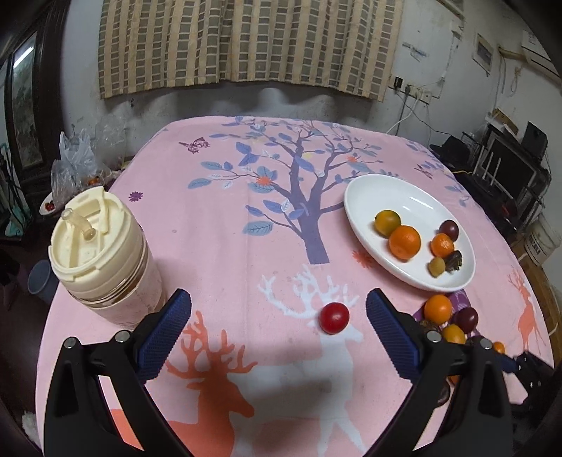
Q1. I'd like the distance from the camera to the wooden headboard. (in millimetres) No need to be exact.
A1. I can't find the wooden headboard in this picture.

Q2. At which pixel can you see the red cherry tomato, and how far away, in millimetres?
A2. (333,317), 186 millimeters

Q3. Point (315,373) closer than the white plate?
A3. yes

